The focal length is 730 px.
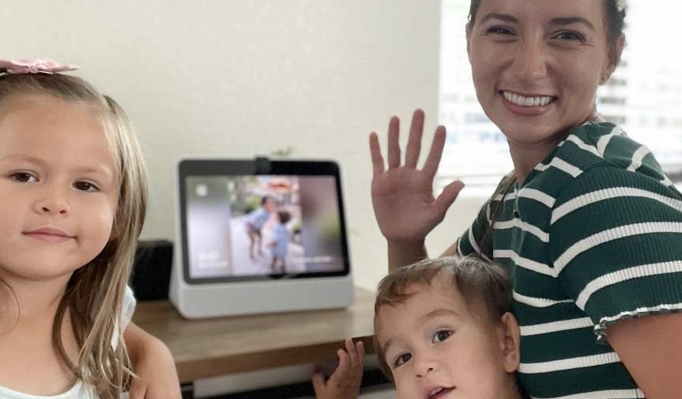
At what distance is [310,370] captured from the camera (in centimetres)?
115

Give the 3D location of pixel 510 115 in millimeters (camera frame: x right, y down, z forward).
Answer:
(227, -111, 966)

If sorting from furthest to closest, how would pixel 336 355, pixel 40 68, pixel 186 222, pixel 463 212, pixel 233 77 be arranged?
pixel 463 212 → pixel 233 77 → pixel 186 222 → pixel 336 355 → pixel 40 68

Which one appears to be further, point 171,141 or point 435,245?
point 435,245

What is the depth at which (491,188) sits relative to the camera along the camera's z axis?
6.69 feet

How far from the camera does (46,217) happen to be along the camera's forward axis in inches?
32.0

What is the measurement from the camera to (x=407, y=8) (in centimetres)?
180

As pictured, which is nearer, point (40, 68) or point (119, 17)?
point (40, 68)

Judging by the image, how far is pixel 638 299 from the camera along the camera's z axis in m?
0.72

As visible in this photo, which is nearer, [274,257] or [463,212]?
[274,257]

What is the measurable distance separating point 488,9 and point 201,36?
0.76 meters

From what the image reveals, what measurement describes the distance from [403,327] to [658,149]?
70.2 inches

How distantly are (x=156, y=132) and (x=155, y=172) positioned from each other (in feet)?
0.27

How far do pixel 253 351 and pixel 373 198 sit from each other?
0.34m

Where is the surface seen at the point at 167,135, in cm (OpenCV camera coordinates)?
(-36, -13, 153)

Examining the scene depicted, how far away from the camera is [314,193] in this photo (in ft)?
4.80

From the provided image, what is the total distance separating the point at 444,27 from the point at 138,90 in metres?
0.84

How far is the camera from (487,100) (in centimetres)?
100

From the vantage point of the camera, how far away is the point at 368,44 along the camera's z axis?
5.77 feet

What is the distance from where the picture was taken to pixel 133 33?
58.1 inches

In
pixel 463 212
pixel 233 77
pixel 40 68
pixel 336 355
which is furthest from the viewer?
pixel 463 212

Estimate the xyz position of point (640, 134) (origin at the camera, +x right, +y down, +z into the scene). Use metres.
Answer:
(0.99, -0.21, 2.37)

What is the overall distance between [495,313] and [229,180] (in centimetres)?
64
